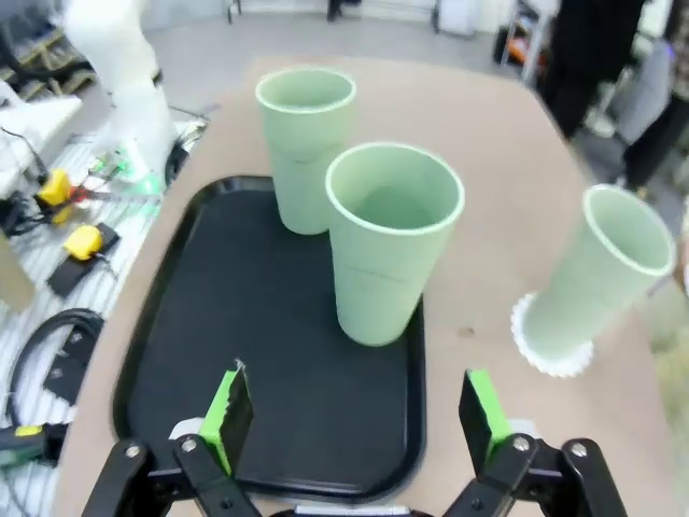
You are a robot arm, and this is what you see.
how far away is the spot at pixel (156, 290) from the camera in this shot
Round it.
14 in.
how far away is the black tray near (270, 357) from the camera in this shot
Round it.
13 in.
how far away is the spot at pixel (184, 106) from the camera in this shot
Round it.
88 in.
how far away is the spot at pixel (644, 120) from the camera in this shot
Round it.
80 in.
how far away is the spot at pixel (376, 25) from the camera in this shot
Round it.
127 in.
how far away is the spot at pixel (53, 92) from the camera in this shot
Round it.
84 in.
